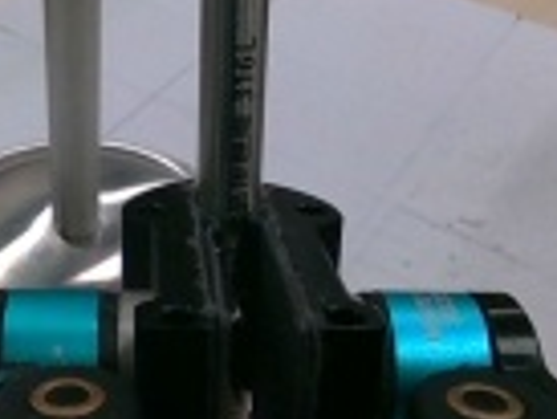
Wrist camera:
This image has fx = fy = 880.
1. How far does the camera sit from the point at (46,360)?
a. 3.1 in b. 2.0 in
a
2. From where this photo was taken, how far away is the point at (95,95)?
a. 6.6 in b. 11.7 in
b
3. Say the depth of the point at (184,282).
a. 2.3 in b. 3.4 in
b
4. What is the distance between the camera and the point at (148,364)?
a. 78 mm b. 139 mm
a
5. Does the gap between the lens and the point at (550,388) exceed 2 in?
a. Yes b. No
a
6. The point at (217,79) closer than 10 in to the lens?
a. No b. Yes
b
